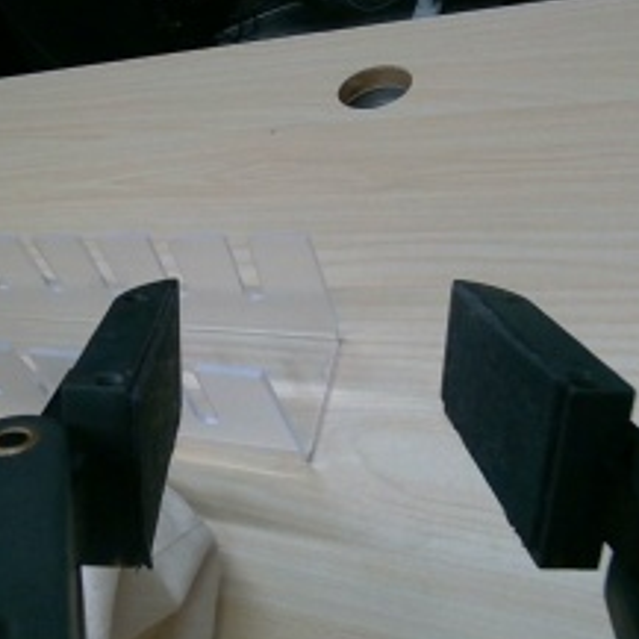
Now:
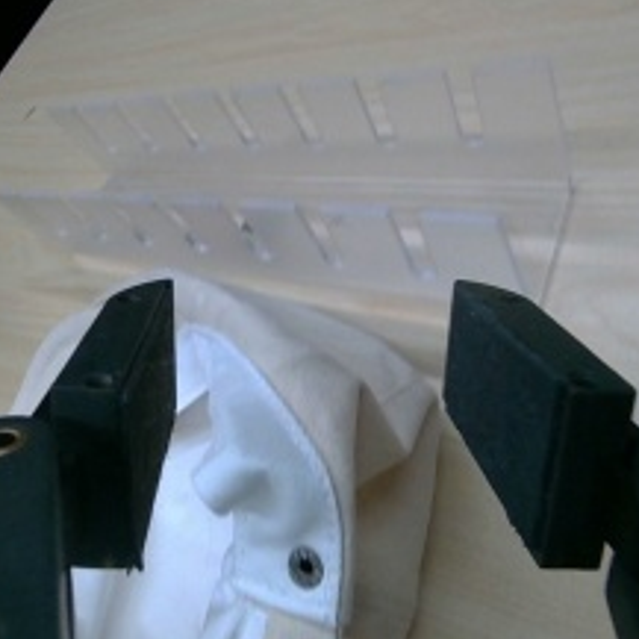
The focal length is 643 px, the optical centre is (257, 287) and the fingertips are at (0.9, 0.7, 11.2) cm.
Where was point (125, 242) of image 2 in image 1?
out of view
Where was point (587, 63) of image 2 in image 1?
[351, 229]
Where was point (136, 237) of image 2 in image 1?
out of view
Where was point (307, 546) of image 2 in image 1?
out of view
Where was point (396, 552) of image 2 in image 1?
out of view
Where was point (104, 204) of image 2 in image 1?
out of view
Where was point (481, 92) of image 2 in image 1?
[256, 249]
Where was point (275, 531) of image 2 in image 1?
out of view
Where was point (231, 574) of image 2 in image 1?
out of view
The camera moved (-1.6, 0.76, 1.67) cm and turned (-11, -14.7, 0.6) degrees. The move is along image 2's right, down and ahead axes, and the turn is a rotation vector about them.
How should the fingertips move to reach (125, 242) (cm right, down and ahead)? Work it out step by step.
Match in image 1: out of view, so can't triangulate
Depth: about 35.1 cm
Right of the camera = (x - centre x) * depth / focal length = (125 - 257) * 35.1 / 643 = -7.2 cm
Down from the camera = (y - centre y) * depth / focal length = (242 - 287) * 35.1 / 643 = -2.5 cm
Offset = (right, down, depth) - fingertips = (-7.2, -2.5, 35.1) - (0.9, 0.7, 11.2) = (-8.1, -3.2, 23.9) cm
Between the fingers? no
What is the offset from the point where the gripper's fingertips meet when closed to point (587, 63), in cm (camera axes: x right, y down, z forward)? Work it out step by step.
Match in image 1: (351, 229)
Lens distortion: small
With the camera's turn undone = (351, 229) rotated by (11, 14.7, -0.6) degrees = (537, 88)
Disparity in x = 537 - 587 = -50 px
Pixels from centre = 537 - 257 = 280 px
Depth = (focal length * move right - pixels from centre * move ahead) / disparity = (643 * (-1.6) - 280 * 1.67) / (-50) = (-1028.8 - 467.6) / (-50) = -1496.4 / (-50) = 29.9 cm
Right of the camera: about 15.4 cm
Down from the camera: about -10.6 cm
Offset = (right, down, depth) - fingertips = (15.4, -10.6, 29.9) - (0.9, 0.7, 11.2) = (14.5, -11.3, 18.7) cm
Between the fingers? no
